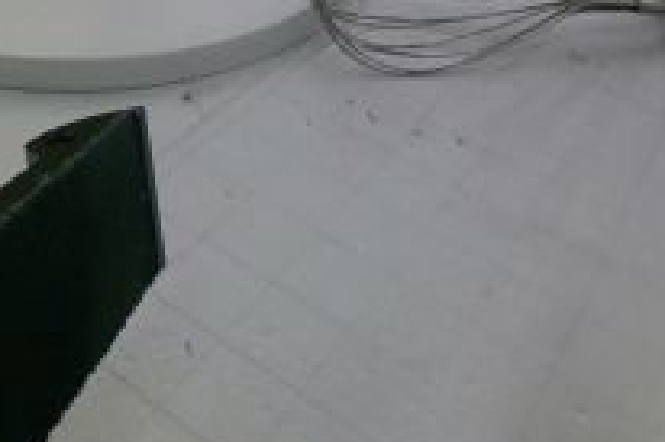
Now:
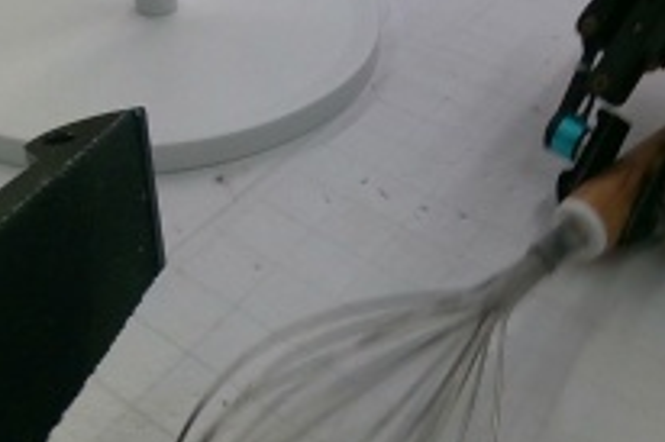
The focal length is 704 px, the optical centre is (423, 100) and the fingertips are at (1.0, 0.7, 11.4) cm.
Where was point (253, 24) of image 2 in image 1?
out of view
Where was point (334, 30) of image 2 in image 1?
out of view
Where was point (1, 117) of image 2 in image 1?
out of view
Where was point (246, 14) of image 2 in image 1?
out of view
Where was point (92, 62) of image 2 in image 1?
out of view
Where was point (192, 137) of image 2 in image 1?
[155, 50]
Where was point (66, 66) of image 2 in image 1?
out of view
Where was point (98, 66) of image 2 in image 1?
out of view
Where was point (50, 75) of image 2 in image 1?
out of view
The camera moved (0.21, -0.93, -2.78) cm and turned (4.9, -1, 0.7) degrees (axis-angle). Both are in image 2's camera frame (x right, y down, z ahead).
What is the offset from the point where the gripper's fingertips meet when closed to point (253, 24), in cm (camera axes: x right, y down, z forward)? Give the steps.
Same point in image 1: out of view, so can't triangulate
Depth by eye ≈ 32.8 cm
Right of the camera = (x - centre x) × depth / focal length = (253 - 423) × 32.8 / 704 = -7.9 cm
Down from the camera = (y - centre y) × depth / focal length = (24 - 100) × 32.8 / 704 = -3.5 cm
From the fingertips = (right, down, depth) - fingertips = (-7.9, -3.5, 32.8) - (1.0, 0.7, 11.4) = (-8.9, -4.2, 21.4) cm
Between the fingers? no
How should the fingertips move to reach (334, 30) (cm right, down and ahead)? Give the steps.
Same point in image 1: out of view, so can't triangulate
Depth by eye ≈ 33.3 cm
Right of the camera = (x - centre x) × depth / focal length = (334 - 423) × 33.3 / 704 = -4.2 cm
Down from the camera = (y - centre y) × depth / focal length = (30 - 100) × 33.3 / 704 = -3.3 cm
From the fingertips = (right, down, depth) - fingertips = (-4.2, -3.3, 33.3) - (1.0, 0.7, 11.4) = (-5.2, -4.0, 21.9) cm
Between the fingers? no
